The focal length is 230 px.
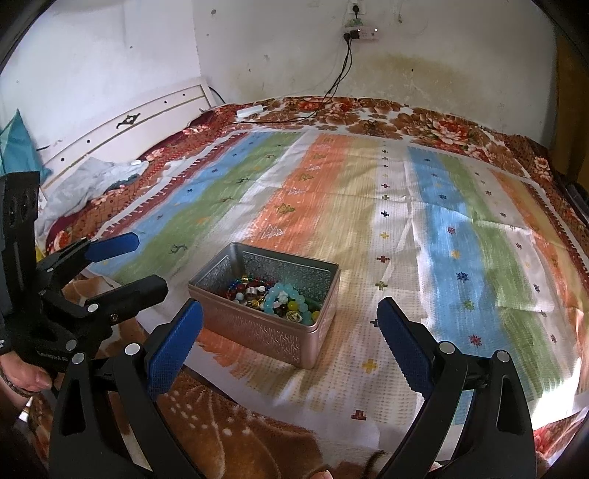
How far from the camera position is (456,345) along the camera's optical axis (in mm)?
199

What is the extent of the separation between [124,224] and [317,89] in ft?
3.53

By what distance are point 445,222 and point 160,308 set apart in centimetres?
51.8

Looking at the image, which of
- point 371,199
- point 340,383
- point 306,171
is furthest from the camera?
point 306,171

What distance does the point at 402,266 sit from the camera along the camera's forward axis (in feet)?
0.99

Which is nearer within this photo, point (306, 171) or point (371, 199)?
point (371, 199)

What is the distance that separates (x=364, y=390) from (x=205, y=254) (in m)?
0.30

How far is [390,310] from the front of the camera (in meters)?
0.10

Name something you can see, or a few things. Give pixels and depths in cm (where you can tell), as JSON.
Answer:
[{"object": "striped cloth", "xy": [405, 206], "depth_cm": 41.3}, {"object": "rose-gold embossed metal box", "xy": [258, 332], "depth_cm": 19.8}, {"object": "white headboard", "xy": [129, 125], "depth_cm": 75.8}, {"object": "pale blue bead bracelet", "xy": [285, 297]}]

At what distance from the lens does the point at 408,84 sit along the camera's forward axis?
2.603 feet

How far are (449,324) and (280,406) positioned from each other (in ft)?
0.73

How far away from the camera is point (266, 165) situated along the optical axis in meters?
0.59

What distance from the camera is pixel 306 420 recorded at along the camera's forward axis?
0.497 ft

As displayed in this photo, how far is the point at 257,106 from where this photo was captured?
105.9cm

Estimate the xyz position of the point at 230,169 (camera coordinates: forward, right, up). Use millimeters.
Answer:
(602, -177, 204)

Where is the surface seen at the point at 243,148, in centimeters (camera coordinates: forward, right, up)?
(72.3, -17.1, 32.2)

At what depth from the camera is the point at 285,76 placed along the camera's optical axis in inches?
38.86

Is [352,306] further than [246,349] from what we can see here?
Yes
